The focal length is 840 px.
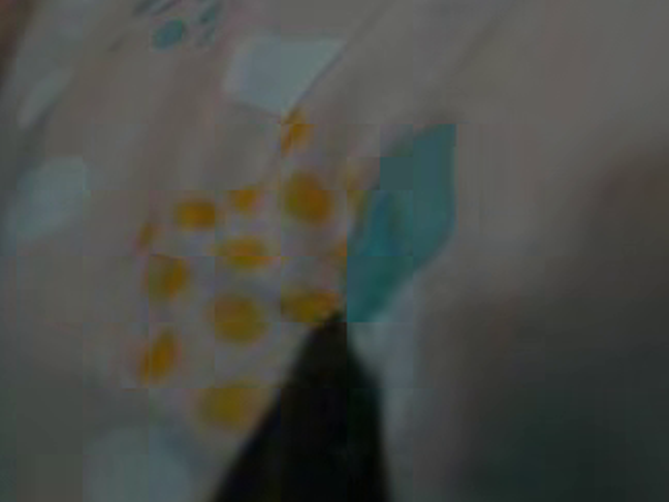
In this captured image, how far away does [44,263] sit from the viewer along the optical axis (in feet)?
0.444

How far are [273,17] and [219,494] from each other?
0.281ft

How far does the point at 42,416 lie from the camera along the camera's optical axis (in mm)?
120

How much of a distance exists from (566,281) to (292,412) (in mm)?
29

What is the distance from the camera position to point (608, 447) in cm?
6.8

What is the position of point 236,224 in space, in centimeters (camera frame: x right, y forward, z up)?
(-1.4, 12.2, 0.4)

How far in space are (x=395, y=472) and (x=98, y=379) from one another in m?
0.057

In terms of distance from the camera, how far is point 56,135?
15.2cm

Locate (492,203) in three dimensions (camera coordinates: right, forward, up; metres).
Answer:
(0.017, 0.088, 0.005)

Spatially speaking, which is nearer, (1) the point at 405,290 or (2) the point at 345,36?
(1) the point at 405,290

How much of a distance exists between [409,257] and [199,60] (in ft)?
0.227

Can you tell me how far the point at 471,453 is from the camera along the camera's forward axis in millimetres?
74

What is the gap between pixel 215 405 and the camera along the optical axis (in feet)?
0.356

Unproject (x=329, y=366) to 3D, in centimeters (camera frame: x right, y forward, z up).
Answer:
(0.0, 8.5, -1.2)

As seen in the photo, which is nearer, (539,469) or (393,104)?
(539,469)

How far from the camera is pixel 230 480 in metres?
0.083

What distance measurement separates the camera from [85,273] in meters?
0.131

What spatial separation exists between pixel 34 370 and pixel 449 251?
0.223 feet

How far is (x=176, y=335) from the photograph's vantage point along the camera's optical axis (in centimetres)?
11.8

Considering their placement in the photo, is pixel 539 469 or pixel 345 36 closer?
pixel 539 469

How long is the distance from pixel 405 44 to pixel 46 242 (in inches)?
2.55
